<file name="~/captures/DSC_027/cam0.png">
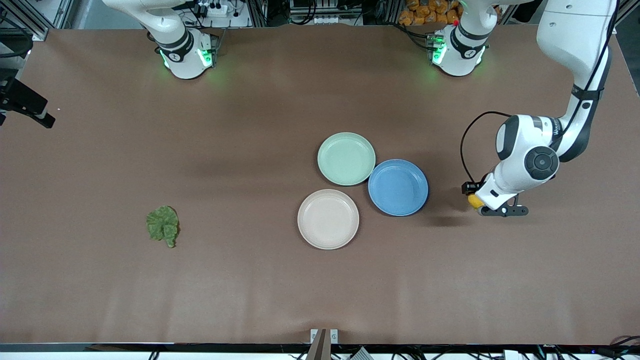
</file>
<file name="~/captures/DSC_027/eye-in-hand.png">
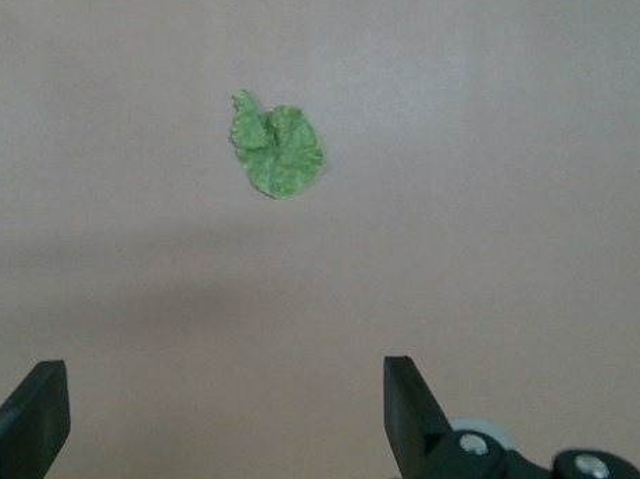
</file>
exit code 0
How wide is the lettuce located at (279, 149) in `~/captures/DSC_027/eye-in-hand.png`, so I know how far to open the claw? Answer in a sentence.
Width-wise, the lettuce located at (279, 149) in `~/captures/DSC_027/eye-in-hand.png` comes in at 10.1 cm.
